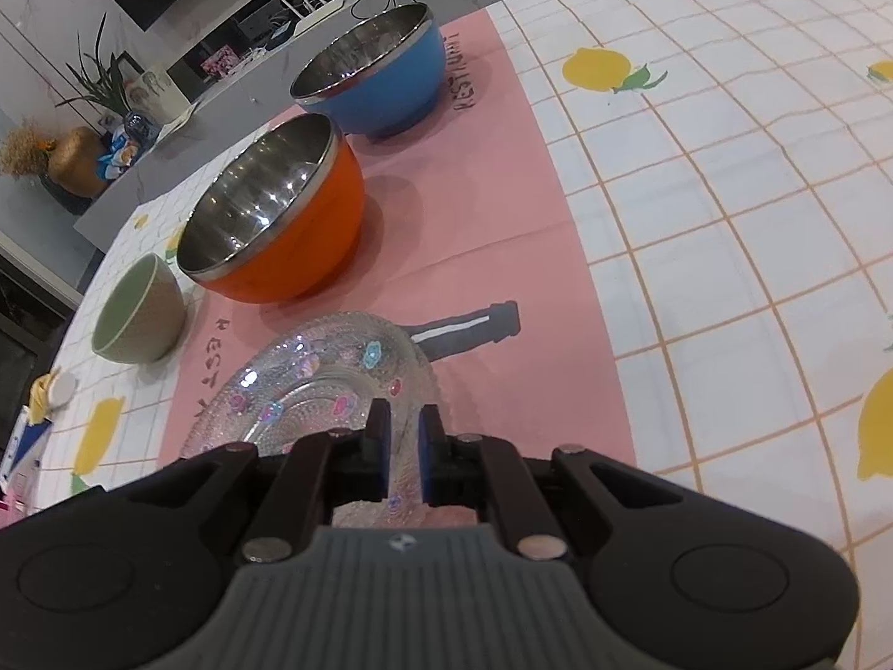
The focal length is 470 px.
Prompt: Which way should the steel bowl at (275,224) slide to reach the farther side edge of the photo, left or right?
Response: Right

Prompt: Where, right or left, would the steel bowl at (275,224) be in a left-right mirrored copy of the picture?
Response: Right

